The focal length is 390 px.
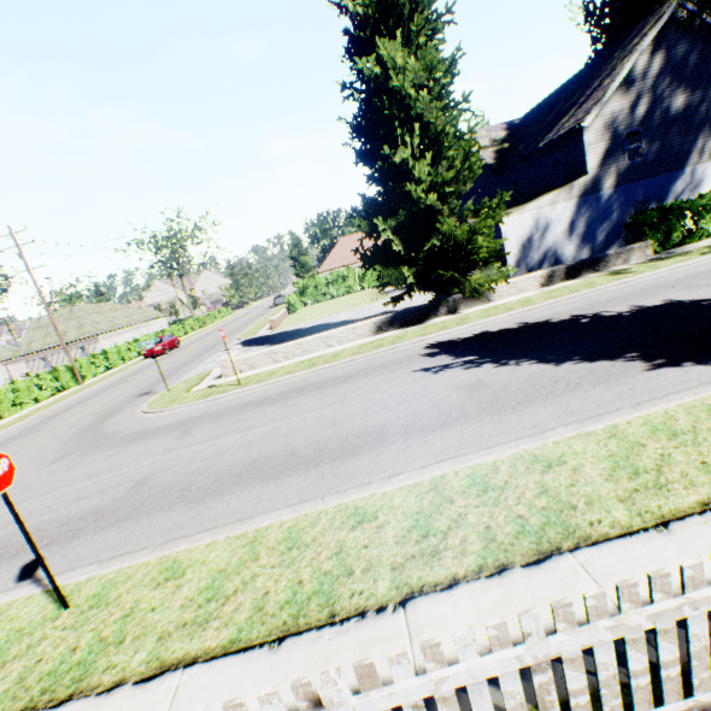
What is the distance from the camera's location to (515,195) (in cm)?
2761

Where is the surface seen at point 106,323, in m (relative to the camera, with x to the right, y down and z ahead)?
(-34.36, -4.38, 53.96)

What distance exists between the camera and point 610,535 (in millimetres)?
3891

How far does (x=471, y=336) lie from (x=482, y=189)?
24.4 m

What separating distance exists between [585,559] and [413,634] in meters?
1.81

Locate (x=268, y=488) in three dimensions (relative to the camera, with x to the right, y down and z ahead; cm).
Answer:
(-158, 241, 699)

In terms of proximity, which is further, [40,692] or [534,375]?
[534,375]

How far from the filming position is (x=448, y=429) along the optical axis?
23.7ft

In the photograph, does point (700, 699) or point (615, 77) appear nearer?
point (700, 699)

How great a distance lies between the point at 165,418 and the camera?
13.6m

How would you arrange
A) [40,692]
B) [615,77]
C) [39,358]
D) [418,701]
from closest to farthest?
[418,701] → [40,692] → [615,77] → [39,358]

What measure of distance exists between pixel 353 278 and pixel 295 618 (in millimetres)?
43745

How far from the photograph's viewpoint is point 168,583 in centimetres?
509

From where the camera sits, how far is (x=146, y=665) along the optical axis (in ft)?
13.0

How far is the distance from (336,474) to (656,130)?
24532 millimetres

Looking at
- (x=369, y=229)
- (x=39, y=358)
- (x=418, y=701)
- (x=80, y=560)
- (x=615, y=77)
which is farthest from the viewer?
(x=39, y=358)

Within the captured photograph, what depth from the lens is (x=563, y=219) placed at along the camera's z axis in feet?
66.6

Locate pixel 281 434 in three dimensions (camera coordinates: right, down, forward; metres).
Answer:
(-1.78, 1.90, 9.29)

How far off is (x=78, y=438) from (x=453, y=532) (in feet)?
49.3

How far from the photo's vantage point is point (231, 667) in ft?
12.1

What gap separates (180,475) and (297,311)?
33.3m

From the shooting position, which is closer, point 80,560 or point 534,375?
point 80,560

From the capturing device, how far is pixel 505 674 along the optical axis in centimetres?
223
